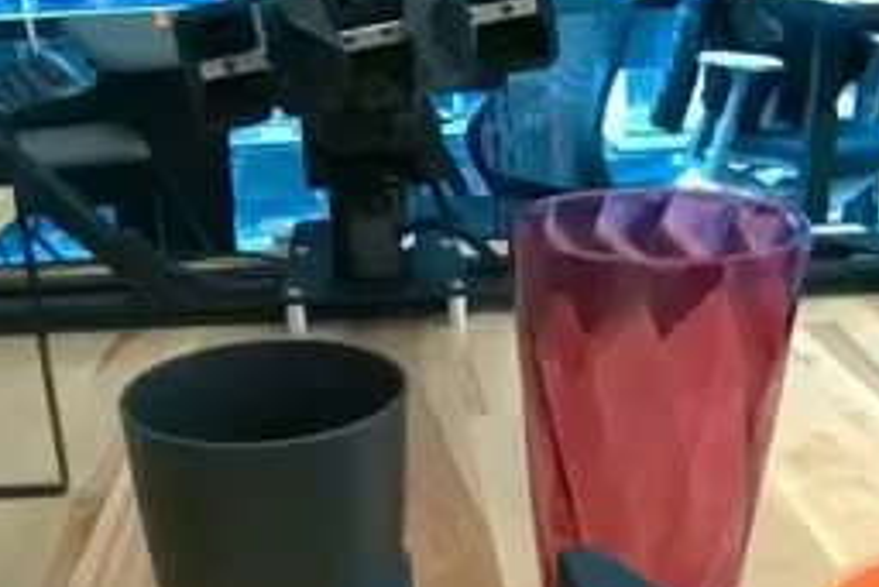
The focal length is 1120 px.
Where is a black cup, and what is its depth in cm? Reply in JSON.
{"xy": [321, 465], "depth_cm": 26.1}
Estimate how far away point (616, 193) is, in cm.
36.3
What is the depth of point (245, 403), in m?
0.321
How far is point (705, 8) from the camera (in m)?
3.390
